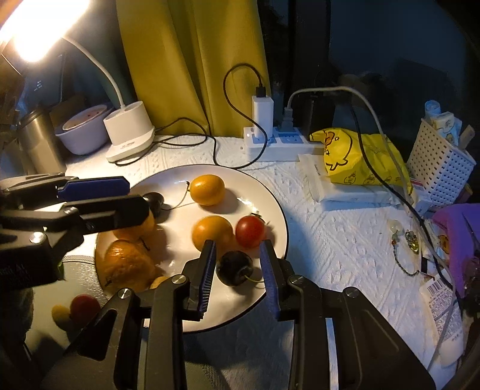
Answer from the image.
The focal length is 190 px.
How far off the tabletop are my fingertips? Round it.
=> 3 cm
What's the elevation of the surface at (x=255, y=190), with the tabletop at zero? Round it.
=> 2 cm
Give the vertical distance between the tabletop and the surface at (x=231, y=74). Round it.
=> 12 cm
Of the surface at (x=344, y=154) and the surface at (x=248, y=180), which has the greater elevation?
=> The surface at (x=344, y=154)
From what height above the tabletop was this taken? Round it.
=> 15 cm
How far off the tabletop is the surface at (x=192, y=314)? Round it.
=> 7 cm
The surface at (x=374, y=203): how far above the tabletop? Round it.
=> 0 cm
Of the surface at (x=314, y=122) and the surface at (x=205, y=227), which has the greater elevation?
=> The surface at (x=314, y=122)
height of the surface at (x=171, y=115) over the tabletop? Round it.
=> 4 cm
